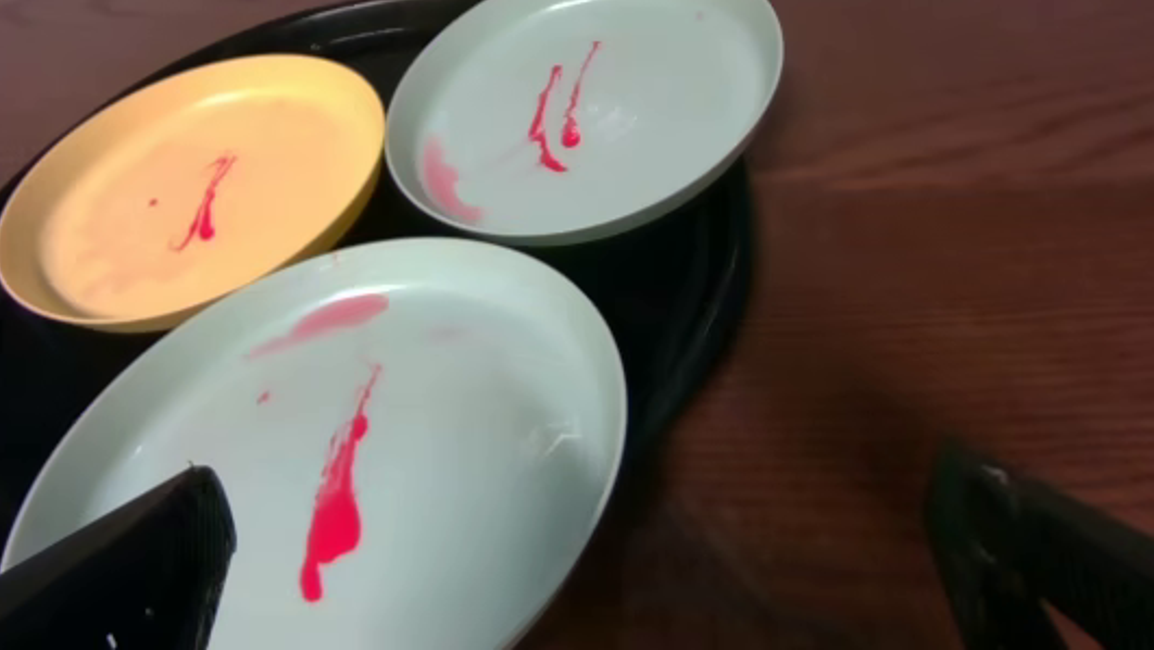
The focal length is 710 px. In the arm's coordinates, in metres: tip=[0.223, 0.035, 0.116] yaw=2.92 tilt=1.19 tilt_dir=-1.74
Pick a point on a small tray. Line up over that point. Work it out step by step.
Small tray: at (1, 375)
Spot straight below the gripper: below the image
Offset right in the image ≈ -0.251 m
Offset up in the image ≈ 0.122 m
Image right, in the arm's axes = (cos(yaw), sin(yaw)) = (cos(2.92), sin(2.92)) = (-0.976, 0.220)
Image up, in the arm's axes = (-sin(yaw), cos(yaw)) = (-0.220, -0.976)
Move = offset right × image right + offset up × image up = -0.251 × (-0.976, 0.220) + 0.122 × (-0.220, -0.976) = (0.218, -0.174) m
Goal = tip + move = (0.223, 0.035) + (0.218, -0.174) = (0.441, -0.139) m
Length of the move = √(0.218² + (-0.174)²) = 0.279 m
Lined up before moving (within 0.02 m)? 0.279 ≥ 0.02, so no
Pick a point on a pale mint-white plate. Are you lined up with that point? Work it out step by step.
Pale mint-white plate: at (579, 103)
Spot straight below the gripper: below the image
Offset right in the image ≈ -0.005 m
Offset up in the image ≈ 0.242 m
Image right, in the arm's axes = (cos(yaw), sin(yaw)) = (cos(2.92), sin(2.92)) = (-0.976, 0.220)
Image up, in the arm's axes = (-sin(yaw), cos(yaw)) = (-0.220, -0.976)
Move = offset right × image right + offset up × image up = -0.005 × (-0.976, 0.220) + 0.242 × (-0.220, -0.976) = (-0.048, -0.237) m
Goal = tip + move = (0.223, 0.035) + (-0.048, -0.237) = (0.175, -0.202) m
Length of the move = √((-0.048)² + (-0.237)²) = 0.242 m
Lined up (within 0.02 m)? 0.242 ≥ 0.02, so no
